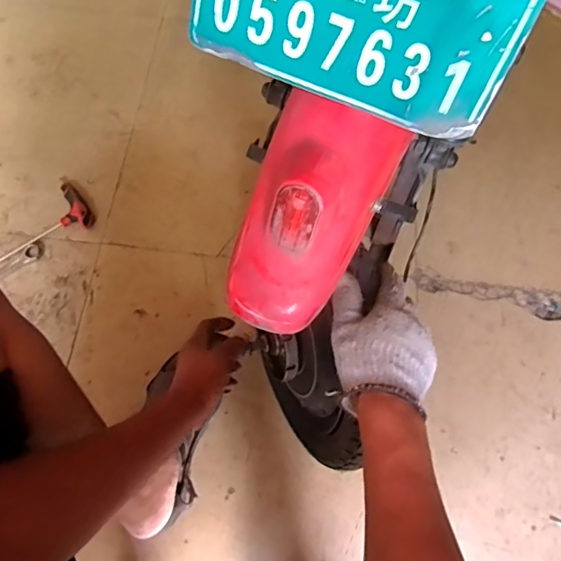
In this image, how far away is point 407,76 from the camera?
278 millimetres

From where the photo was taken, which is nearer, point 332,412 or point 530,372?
point 332,412

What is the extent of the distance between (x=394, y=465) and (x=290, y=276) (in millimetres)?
171

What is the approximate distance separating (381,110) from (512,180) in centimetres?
86.3

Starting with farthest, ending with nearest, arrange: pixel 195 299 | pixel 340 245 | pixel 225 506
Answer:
pixel 195 299 → pixel 225 506 → pixel 340 245

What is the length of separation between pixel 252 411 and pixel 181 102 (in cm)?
66.8

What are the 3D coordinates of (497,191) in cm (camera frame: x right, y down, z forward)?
(45.0, -18.7, 102.3)

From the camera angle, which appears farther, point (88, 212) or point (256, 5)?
point (88, 212)

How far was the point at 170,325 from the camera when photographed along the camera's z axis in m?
0.88

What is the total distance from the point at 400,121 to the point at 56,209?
0.81 m

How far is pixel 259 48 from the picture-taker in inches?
11.73

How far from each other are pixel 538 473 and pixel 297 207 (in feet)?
2.40

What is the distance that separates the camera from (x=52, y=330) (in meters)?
0.86

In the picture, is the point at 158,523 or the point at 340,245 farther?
the point at 158,523

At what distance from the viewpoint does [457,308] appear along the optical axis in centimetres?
93.2

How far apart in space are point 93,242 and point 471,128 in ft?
2.62

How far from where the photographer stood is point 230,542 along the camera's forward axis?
77.3cm

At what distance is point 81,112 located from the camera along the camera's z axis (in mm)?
1048

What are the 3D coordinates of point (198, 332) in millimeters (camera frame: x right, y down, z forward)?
(-106, 65, 641)

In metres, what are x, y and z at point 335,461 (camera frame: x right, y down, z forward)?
(0.070, 0.230, 0.642)

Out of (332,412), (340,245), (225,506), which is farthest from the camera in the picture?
(225,506)

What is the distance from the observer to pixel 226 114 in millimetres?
1030

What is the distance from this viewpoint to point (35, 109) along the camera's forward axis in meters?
1.05
